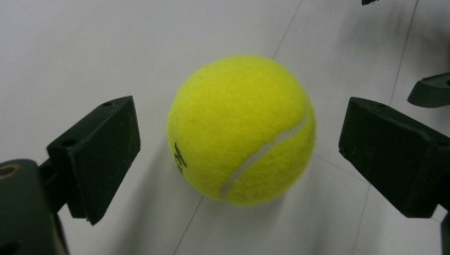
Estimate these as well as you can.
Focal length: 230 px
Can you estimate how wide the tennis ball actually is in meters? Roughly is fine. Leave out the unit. 0.06
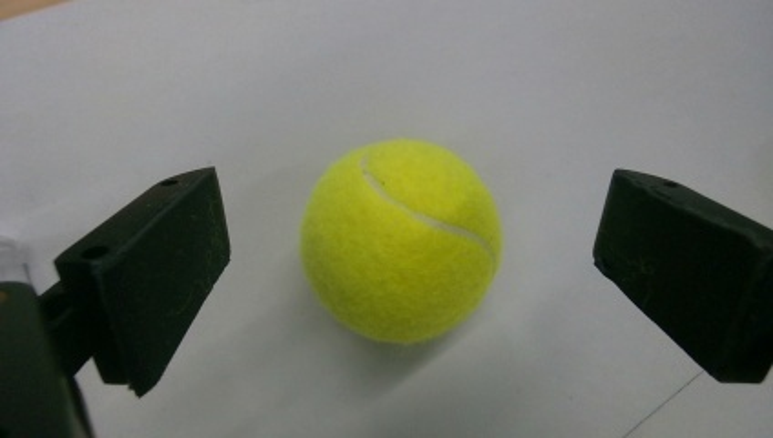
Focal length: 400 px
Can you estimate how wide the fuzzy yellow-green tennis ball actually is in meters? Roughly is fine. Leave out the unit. 0.06
